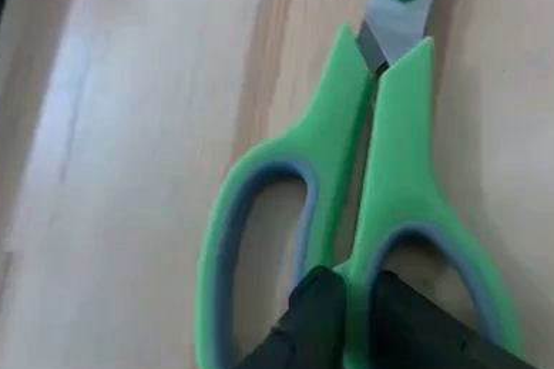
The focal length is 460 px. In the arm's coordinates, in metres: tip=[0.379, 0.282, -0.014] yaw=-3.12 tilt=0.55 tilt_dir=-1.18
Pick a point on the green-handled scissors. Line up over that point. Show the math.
Green-handled scissors: pixel (399, 163)
Going straight down, the gripper lands at: (366, 296)
Offset right in the picture ~ 0.010 m
Offset up in the picture ~ 0.027 m
Picture right, in the arm's axes = (cos(yaw), sin(yaw)) = (cos(-3.12), sin(-3.12)) = (-1.000, -0.022)
Picture up, in the arm's axes = (-sin(yaw), cos(yaw)) = (0.022, -1.000)
Move = offset right * picture right + offset up * picture up = 0.010 * (-1.000, -0.022) + 0.027 * (0.022, -1.000) = (-0.009, -0.027) m
Goal = tip + move = (0.379, 0.282) + (-0.009, -0.027) = (0.370, 0.255) m
Distance to move = sqrt((-0.009)**2 + (-0.027)**2) = 0.028 m
Lined up before moving (within 0.02 m)? 0.028 >= 0.02, so no
